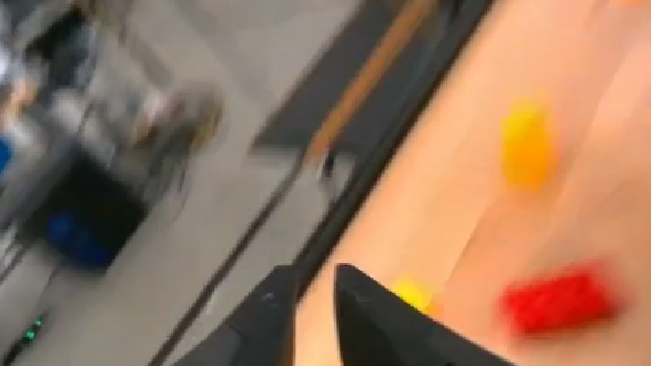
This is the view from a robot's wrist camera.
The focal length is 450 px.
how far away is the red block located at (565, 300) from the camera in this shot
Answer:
Approx. 26.9 cm
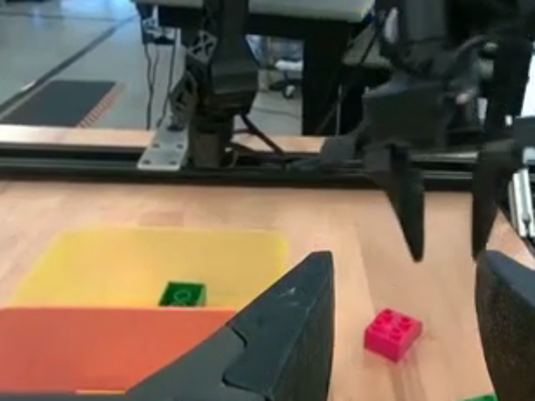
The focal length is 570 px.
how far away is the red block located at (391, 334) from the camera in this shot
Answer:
Approx. 44.7 cm
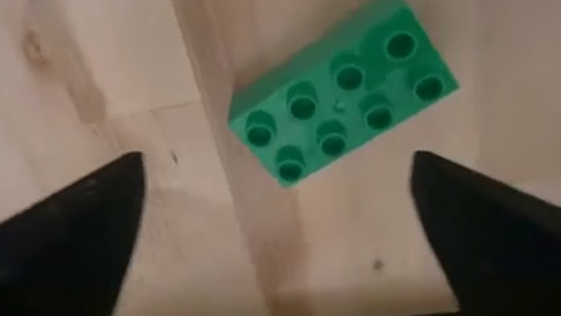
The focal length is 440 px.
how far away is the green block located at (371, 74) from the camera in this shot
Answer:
Approx. 13.2 cm
